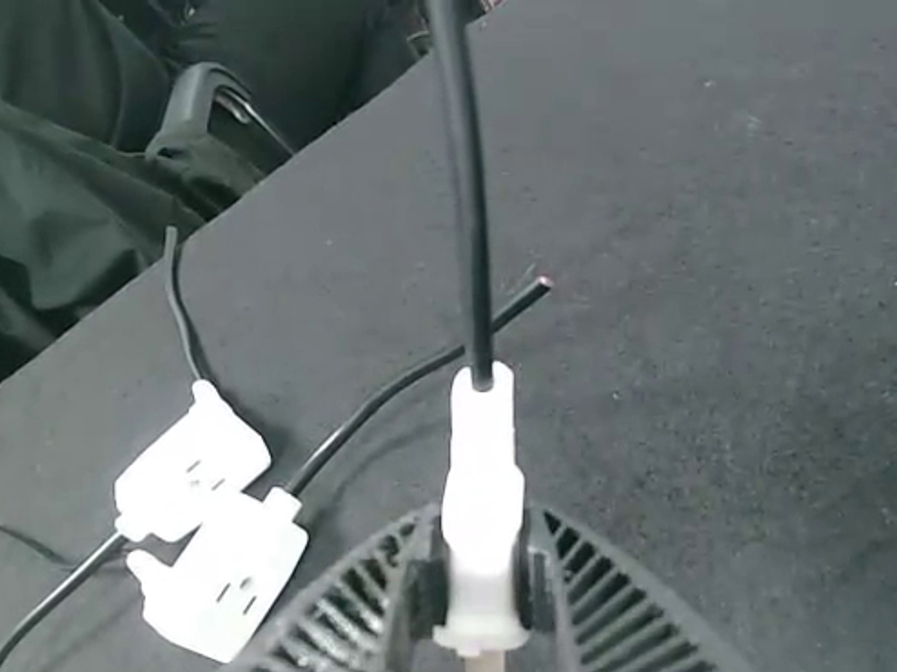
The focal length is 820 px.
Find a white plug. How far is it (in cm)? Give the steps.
Pixel: (207, 600)
Opposite edges: (163, 637), (253, 498)
Span in the image = sqrt((253 - 163)^2 + (637 - 498)^2) = 166 px
Actual span ≈ 5.0 cm
Distance from the camera = focal length * actual span / span in the image = 820 * 5.0 / 166 = 24.7 cm
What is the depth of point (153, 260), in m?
0.492
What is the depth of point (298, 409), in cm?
30.8
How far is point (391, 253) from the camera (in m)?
0.325
